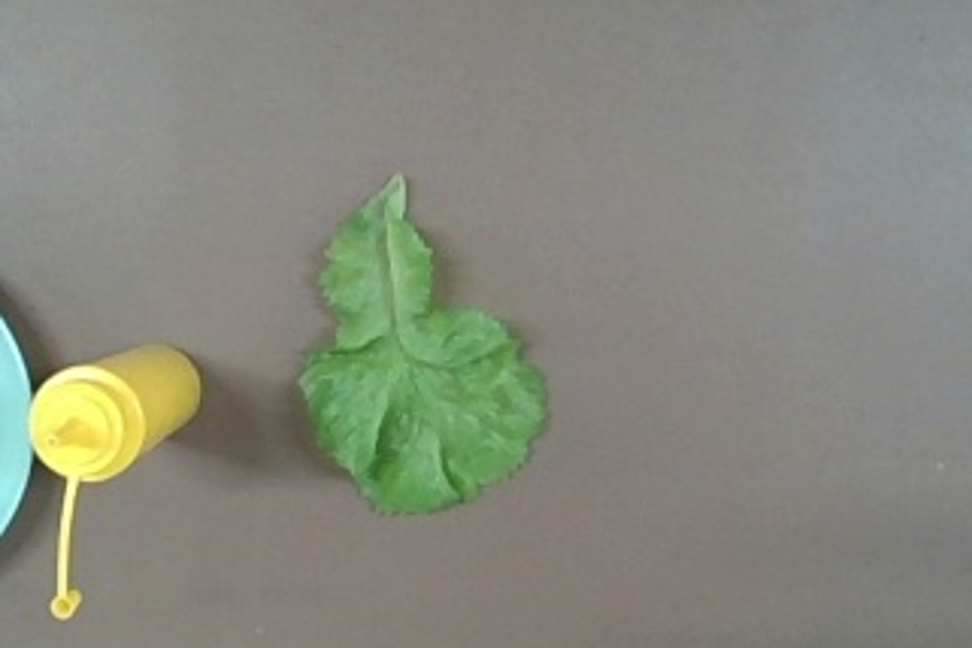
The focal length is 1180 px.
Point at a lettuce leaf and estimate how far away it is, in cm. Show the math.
Pixel: (428, 407)
Edge pixels: (325, 260), (486, 487)
Size in pixels = sqrt((486 - 325)^2 + (487 - 260)^2) = 278 px
Real size ≈ 14.4 cm
Distance = focal length * real size / size in pixels = 1180 * 14.4 / 278 = 61.1 cm
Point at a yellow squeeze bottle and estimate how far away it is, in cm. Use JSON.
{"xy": [98, 416], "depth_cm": 46.5}
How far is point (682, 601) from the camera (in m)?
0.623
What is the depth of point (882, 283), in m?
0.600
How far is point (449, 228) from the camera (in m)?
0.602
